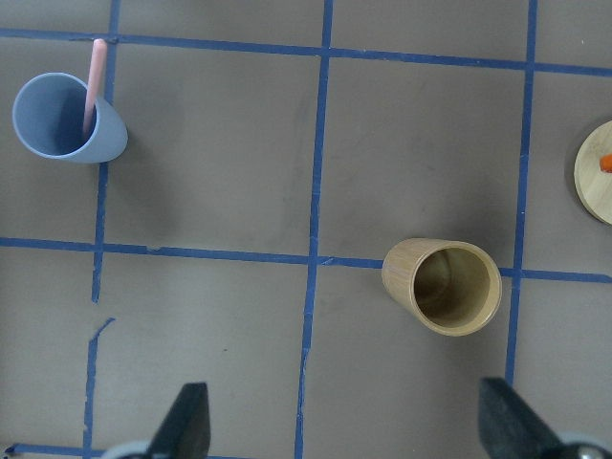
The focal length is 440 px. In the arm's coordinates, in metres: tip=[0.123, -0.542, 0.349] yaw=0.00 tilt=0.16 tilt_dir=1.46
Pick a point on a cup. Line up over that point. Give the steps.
Cup: pixel (447, 281)
Going straight down, the gripper lands at: (314, 294)
Gap right in the picture: about 0.148 m
Gap up in the picture: about 0.013 m
Picture right, in the arm's axes = (cos(yaw), sin(yaw)) = (cos(0.00), sin(0.00)) = (1.000, 0.000)
Picture up, in the arm's axes = (-sin(yaw), cos(yaw)) = (0.000, 1.000)
Move = gap right * picture right + gap up * picture up = 0.148 * (1.000, 0.000) + 0.013 * (0.000, 1.000) = (0.148, 0.013) m
Goal = tip + move = (0.123, -0.542) + (0.148, 0.013) = (0.271, -0.529) m
Distance to move = sqrt(0.148^2 + 0.013^2) = 0.149 m
Lined up already (within 0.02 m)? 0.149 >= 0.02, so no
